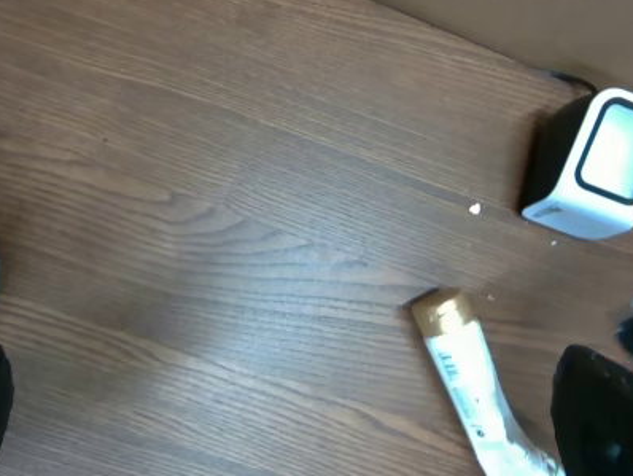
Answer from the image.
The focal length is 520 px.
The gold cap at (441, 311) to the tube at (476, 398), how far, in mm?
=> 77 millimeters.
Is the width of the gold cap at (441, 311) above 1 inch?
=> Yes.
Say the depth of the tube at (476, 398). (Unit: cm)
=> 43.2 centimeters.
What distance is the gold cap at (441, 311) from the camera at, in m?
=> 0.445 meters.
